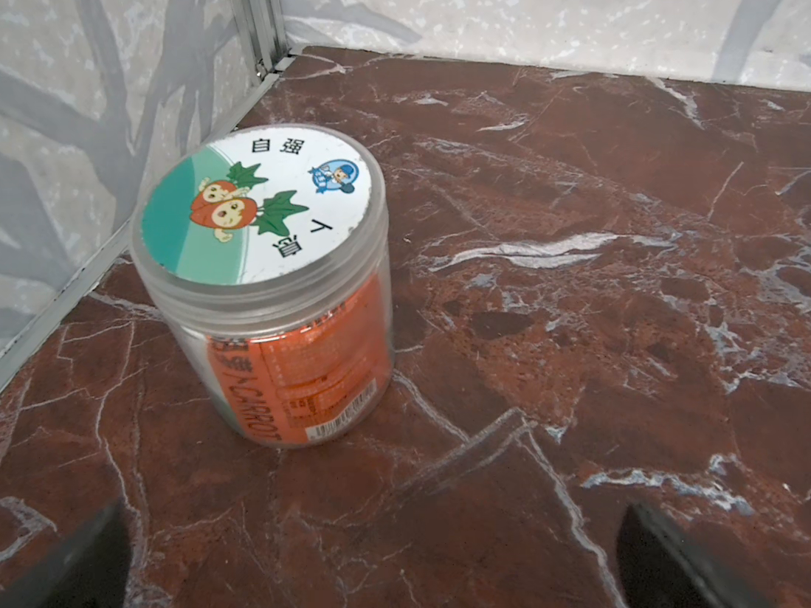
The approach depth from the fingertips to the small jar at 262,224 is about 3.2 in.
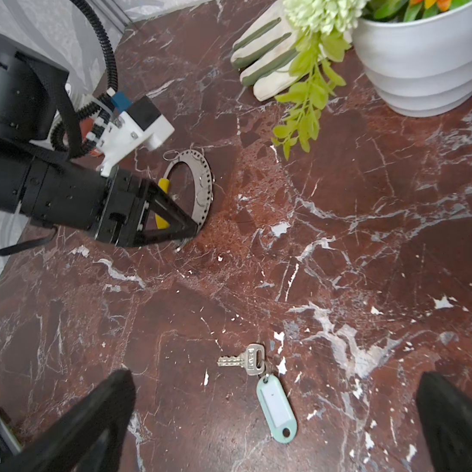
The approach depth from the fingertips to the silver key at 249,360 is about 5.0 in.
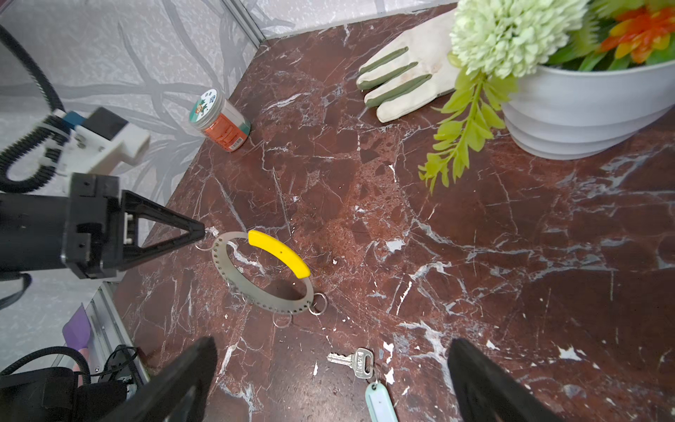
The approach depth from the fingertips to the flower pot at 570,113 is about 4.5 in.
